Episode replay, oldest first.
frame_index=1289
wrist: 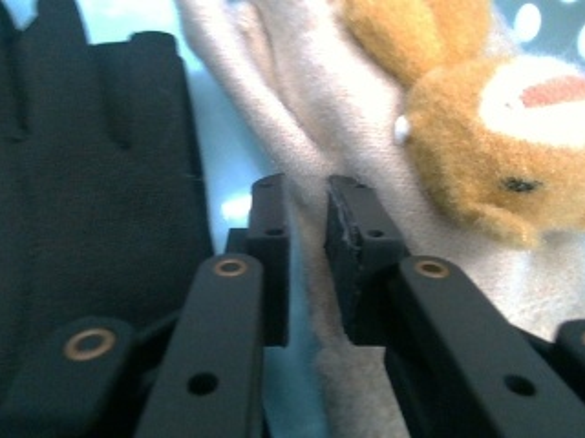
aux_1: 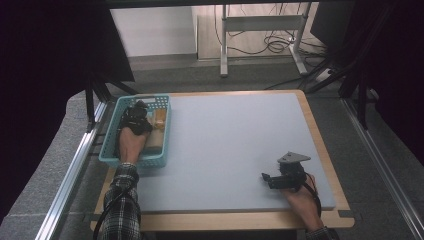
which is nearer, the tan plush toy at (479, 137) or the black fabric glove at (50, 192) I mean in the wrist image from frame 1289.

tan plush toy

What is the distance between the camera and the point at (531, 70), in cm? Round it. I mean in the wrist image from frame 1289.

7

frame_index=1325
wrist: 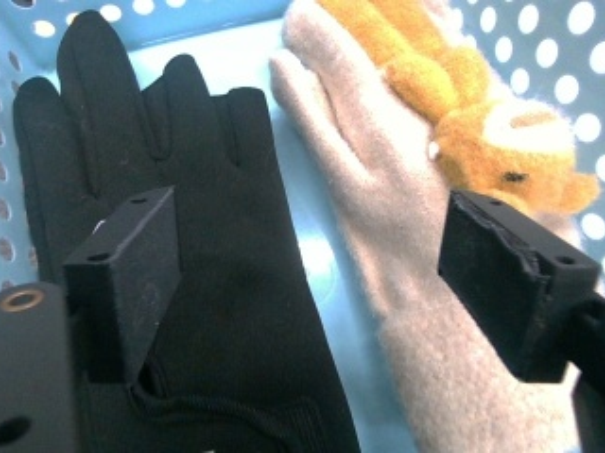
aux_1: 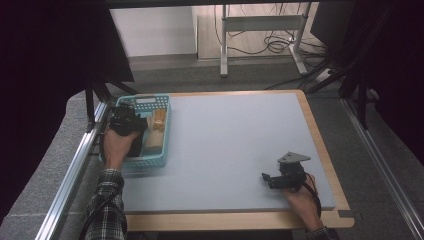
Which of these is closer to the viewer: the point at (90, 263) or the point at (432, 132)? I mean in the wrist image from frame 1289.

point at (432, 132)

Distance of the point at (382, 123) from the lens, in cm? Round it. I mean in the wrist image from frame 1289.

8

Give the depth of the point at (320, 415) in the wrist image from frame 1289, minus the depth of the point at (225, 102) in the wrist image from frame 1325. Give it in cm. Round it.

-4

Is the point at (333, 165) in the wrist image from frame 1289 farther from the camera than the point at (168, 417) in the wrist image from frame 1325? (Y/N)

N

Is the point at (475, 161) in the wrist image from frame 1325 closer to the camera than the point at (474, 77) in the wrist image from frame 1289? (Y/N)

N

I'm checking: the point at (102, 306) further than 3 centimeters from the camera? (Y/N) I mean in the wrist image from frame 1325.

Y

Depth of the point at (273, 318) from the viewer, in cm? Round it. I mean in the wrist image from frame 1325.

14

